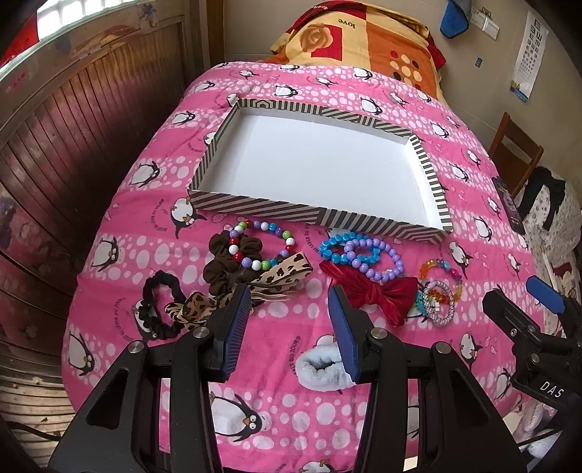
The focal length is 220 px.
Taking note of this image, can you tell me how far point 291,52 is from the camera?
503 mm

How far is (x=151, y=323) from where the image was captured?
17.9 centimetres

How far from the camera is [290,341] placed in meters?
0.195

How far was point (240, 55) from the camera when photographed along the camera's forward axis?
647 mm

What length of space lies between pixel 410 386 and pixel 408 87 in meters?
0.666

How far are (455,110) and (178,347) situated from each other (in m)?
1.169

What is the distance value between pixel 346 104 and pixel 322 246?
355mm

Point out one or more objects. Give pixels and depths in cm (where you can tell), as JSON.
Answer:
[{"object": "empty striped tray", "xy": [254, 209], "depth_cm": 24.1}, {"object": "wood-panelled wall", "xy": [73, 145]}, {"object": "multicolour bead bracelet", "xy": [262, 227]}, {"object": "red bow", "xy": [370, 295], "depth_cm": 20.5}]

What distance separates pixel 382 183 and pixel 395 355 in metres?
0.291

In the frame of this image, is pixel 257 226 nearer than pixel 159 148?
Yes

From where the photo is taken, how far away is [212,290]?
7.74 inches

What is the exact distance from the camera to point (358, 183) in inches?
11.79

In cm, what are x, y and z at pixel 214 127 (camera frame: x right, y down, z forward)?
(-12.5, -18.9, 33.5)

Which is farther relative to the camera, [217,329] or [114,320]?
[114,320]

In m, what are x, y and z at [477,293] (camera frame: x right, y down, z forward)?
(0.273, 0.080, 0.231)

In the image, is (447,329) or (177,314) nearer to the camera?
(177,314)

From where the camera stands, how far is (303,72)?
1.496ft

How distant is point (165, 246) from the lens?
0.227m
